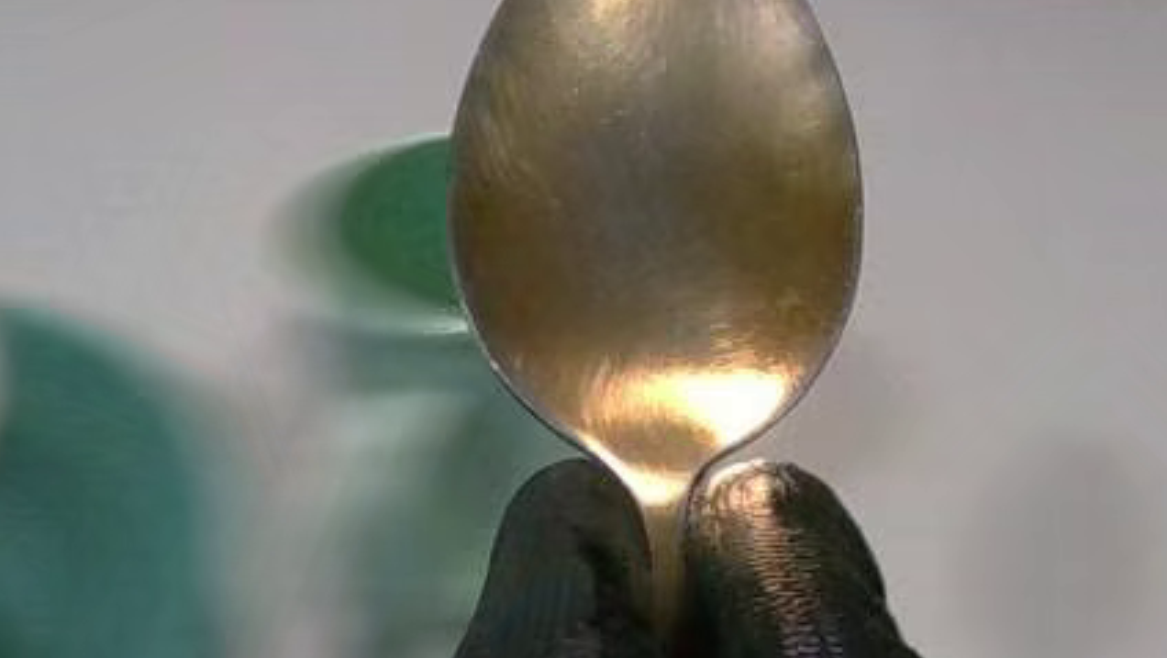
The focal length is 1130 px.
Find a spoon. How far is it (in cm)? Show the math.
Location: (653, 158)
Opposite edges: (487, 352), (849, 121)
Size in pixels = sqrt((849 - 487)**2 + (352 - 121)**2) = 429 px
Physical size ~ 4.5 cm
Depth = focal length * physical size / size in pixels = 1130 * 4.5 / 429 = 11.9 cm
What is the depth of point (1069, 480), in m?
0.27
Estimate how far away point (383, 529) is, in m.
0.20
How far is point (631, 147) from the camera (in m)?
0.12
